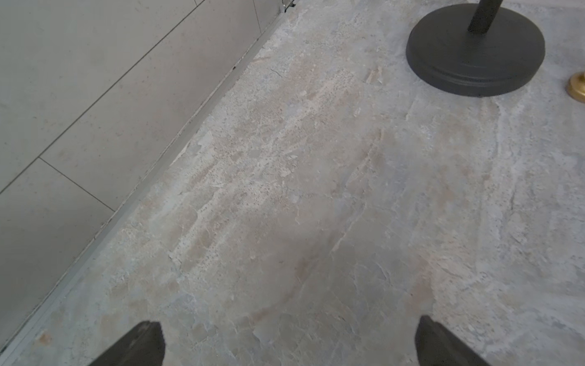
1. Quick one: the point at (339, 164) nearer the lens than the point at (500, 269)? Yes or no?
No.
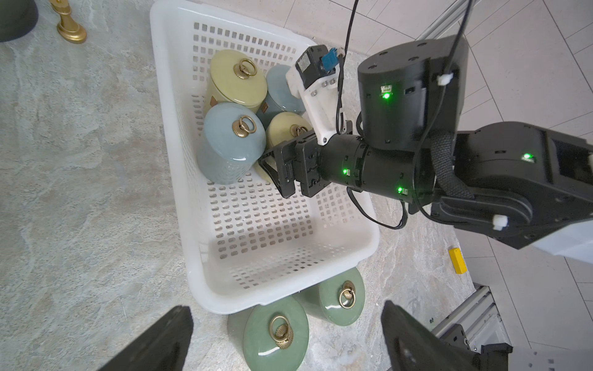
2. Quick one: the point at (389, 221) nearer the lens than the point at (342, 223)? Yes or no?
No.
